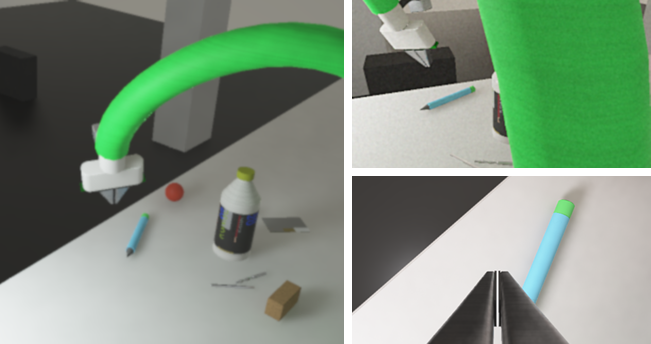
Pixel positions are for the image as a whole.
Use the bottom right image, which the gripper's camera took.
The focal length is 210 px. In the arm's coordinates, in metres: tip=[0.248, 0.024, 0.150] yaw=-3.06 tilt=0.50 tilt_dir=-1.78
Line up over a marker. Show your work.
Marker: at (547, 249)
Spot straight below the gripper: (483, 266)
Gap right in the picture: about 0.053 m
Gap up in the picture: about 0.016 m
Picture right, in the arm's axes = (cos(yaw), sin(yaw)) = (cos(-3.06), sin(-3.06)) = (-0.997, -0.082)
Picture up, in the arm's axes = (-sin(yaw), cos(yaw)) = (0.082, -0.997)
Move = gap right * picture right + gap up * picture up = 0.053 * (-0.997, -0.082) + 0.016 * (0.082, -0.997) = (-0.052, -0.020) m
New position = tip + move = (0.248, 0.024) + (-0.052, -0.020) = (0.196, 0.004) m
Length of the move = sqrt((-0.052)^2 + (-0.020)^2) = 0.056 m
Lined up before moving (within 0.02 m)? 0.056 >= 0.02, so no
